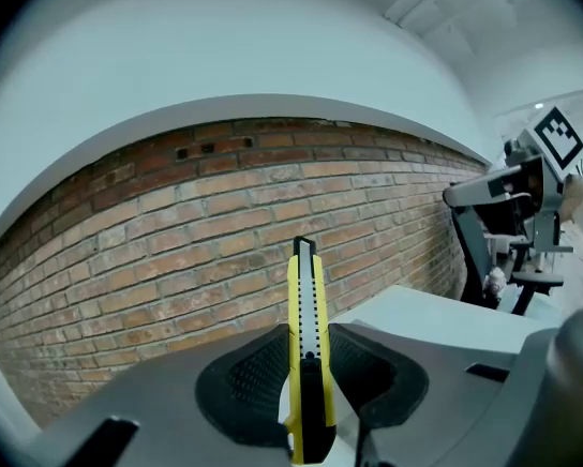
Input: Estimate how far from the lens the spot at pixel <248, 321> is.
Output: 415 millimeters
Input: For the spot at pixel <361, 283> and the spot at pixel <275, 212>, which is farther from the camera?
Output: the spot at pixel <361, 283>
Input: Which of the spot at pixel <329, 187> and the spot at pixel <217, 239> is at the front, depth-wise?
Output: the spot at pixel <217, 239>
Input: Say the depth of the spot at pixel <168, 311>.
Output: 356 millimeters
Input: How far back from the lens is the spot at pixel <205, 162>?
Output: 409 millimeters
